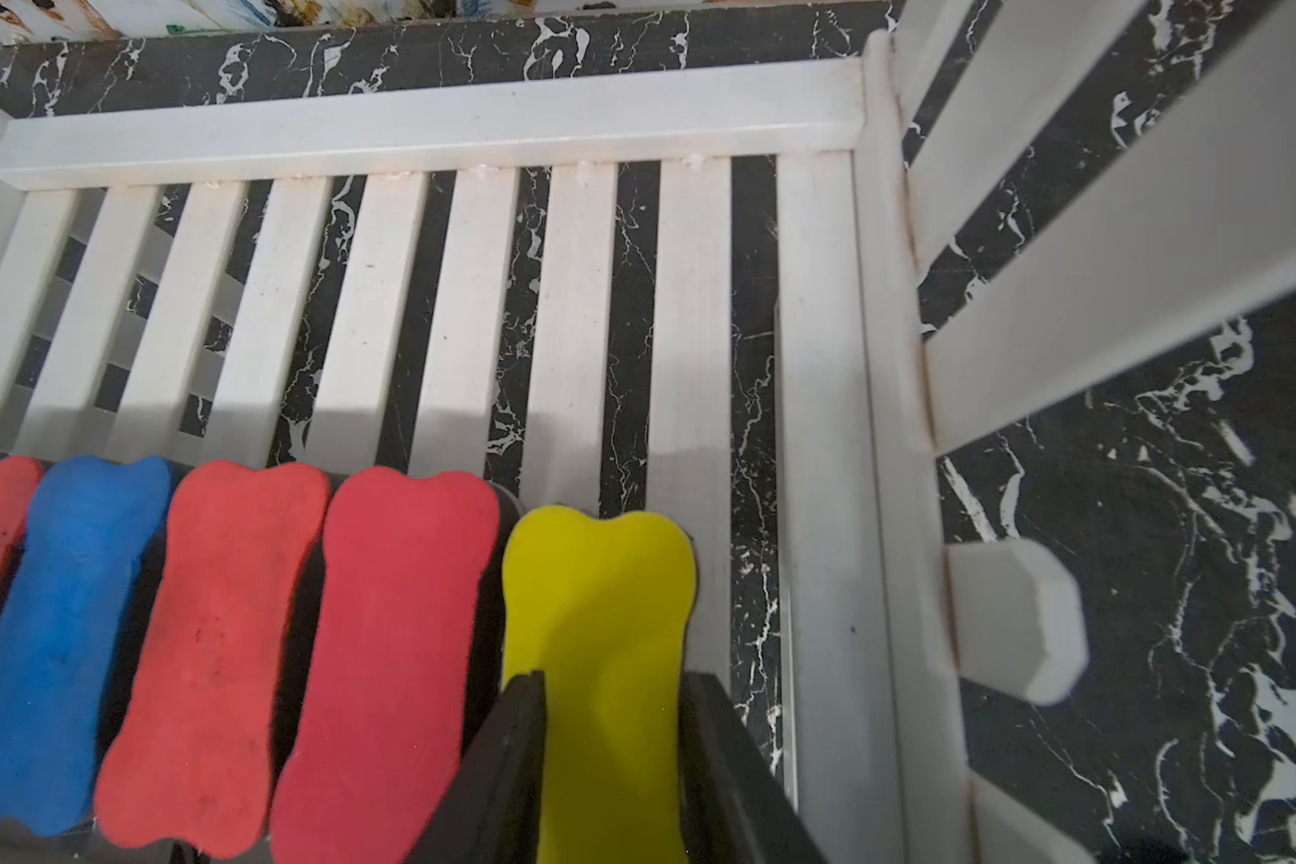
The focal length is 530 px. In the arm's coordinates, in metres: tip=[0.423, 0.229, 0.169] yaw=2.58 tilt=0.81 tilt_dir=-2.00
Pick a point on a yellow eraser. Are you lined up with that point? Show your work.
Yellow eraser: at (599, 591)
Going straight down, the gripper lands at: (619, 700)
Error right in the picture ≈ -0.004 m
Error up in the picture ≈ 0.018 m
Picture right, in the arm's axes = (cos(yaw), sin(yaw)) = (cos(2.58), sin(2.58)) = (-0.846, 0.533)
Picture up, in the arm's axes = (-sin(yaw), cos(yaw)) = (-0.533, -0.846)
Move = error right · picture right + error up · picture up = -0.004 · (-0.846, 0.533) + 0.018 · (-0.533, -0.846) = (-0.006, -0.017) m
New position = tip + move = (0.423, 0.229) + (-0.006, -0.017) = (0.417, 0.212) m
Distance to move = √((-0.006)² + (-0.017)²) = 0.018 m
Lined up (within 0.02 m)? 0.018 < 0.02, so yes
